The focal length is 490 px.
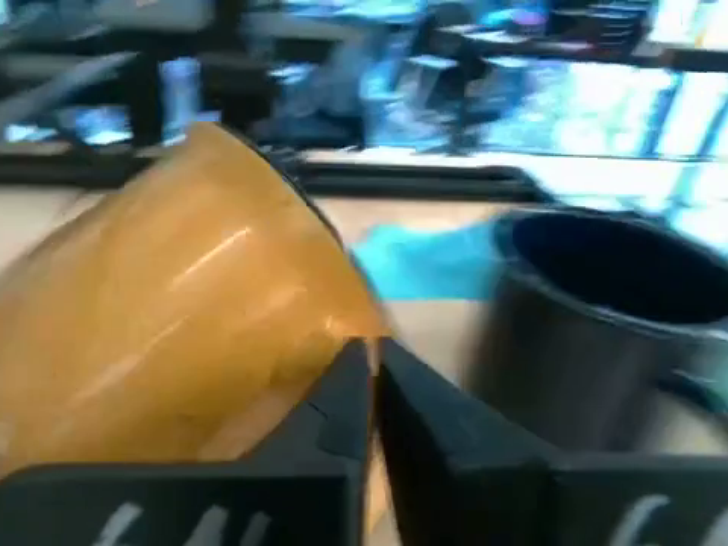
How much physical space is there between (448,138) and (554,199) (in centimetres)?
262.6

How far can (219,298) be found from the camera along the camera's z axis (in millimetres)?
97

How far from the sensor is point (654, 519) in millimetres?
38

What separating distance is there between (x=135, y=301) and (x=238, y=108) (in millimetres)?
465

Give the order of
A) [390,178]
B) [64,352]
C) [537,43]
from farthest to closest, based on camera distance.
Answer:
[537,43] > [390,178] > [64,352]

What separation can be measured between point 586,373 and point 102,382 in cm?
14.7

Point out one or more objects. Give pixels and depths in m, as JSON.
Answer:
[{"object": "black mug", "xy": [607, 325], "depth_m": 0.157}]

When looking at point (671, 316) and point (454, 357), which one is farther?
point (454, 357)

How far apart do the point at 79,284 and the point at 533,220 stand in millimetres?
194

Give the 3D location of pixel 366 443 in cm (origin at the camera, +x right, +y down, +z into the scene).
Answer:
(0.0, 2.2, 6.5)

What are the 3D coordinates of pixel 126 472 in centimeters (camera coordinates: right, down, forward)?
(-1.7, 1.4, 3.4)

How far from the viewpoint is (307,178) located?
58.0 cm

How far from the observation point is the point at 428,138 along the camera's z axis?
10.382 feet

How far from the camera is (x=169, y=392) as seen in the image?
3.75 inches

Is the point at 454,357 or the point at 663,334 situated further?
the point at 454,357

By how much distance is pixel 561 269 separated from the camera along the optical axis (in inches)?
9.63

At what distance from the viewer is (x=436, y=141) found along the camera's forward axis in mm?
3164

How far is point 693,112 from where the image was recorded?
2968 mm
